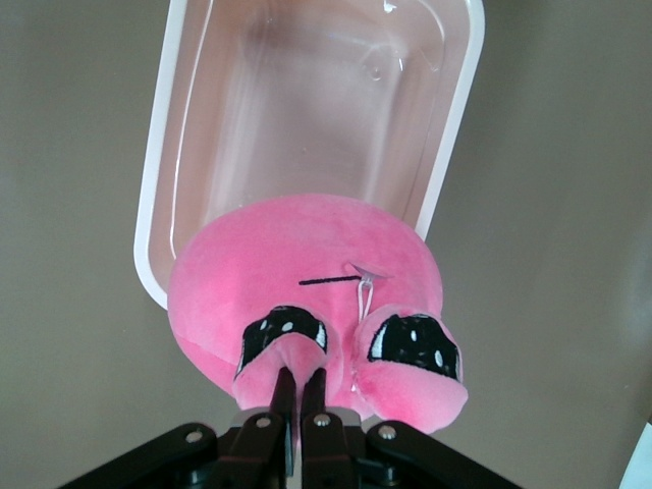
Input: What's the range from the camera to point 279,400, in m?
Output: Somewhere near 0.133 metres.
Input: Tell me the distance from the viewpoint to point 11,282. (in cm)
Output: It's about 46.4 centimetres away.
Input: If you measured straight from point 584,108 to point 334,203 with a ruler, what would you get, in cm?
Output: About 37.7 centimetres, straight-line.
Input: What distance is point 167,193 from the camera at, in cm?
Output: That's 33.3 centimetres.
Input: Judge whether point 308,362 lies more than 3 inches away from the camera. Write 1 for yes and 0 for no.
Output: 1
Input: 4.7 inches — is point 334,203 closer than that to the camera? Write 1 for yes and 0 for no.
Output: 0
